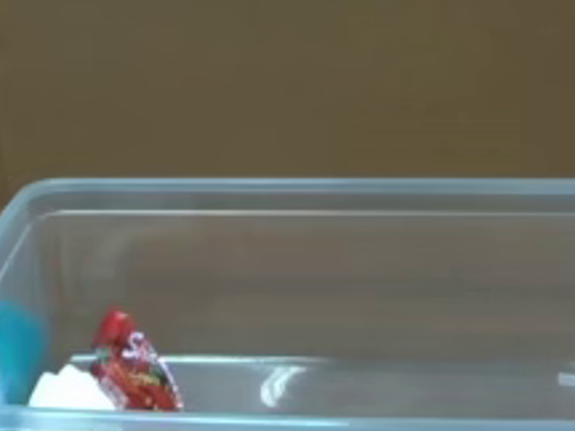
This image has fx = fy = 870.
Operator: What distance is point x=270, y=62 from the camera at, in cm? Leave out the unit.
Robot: 58.5
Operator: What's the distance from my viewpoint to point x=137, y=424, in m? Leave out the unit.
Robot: 0.253
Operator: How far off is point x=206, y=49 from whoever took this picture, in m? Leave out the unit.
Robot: 0.578
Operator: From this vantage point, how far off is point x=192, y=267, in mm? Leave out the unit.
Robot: 424
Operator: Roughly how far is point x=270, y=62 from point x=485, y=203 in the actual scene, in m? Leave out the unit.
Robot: 0.219
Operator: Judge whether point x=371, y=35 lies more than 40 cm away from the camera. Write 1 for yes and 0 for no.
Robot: 1
